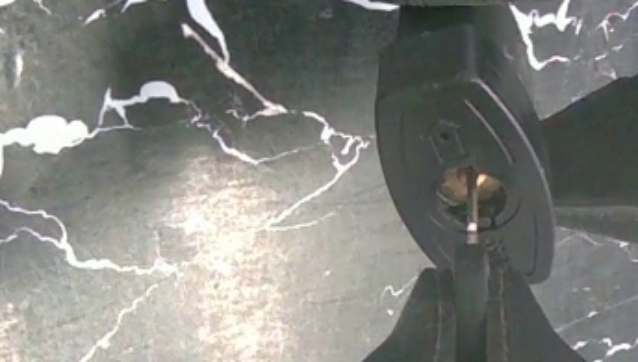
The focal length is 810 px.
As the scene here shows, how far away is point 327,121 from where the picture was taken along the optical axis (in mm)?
237

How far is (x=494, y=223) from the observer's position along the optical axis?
0.157 meters

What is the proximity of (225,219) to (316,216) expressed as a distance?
0.095 ft

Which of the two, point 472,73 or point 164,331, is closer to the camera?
point 472,73

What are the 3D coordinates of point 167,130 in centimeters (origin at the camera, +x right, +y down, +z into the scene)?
(-3.6, -1.2, 21.1)

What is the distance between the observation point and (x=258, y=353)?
9.20 inches

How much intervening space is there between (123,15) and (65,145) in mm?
33

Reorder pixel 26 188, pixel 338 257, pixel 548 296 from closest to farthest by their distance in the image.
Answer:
1. pixel 26 188
2. pixel 338 257
3. pixel 548 296

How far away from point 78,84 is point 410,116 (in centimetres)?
8.5

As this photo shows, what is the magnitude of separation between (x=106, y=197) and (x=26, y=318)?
0.032 m

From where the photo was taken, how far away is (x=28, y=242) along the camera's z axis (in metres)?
0.196

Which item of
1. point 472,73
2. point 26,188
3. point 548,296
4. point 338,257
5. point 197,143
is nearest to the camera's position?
point 472,73

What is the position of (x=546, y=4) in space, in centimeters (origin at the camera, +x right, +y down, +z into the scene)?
(8.4, -6.5, 28.6)

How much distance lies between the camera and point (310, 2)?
22.9cm

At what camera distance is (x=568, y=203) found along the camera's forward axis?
0.179 metres

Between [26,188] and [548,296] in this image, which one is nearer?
[26,188]

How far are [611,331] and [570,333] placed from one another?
3.0 cm

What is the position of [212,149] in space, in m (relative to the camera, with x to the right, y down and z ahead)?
(-0.026, -0.008, 0.218)

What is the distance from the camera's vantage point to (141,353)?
0.701 feet

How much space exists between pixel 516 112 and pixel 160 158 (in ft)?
0.320

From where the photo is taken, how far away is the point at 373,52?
244mm

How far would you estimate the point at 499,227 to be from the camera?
157mm

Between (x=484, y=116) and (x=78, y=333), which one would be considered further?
(x=78, y=333)
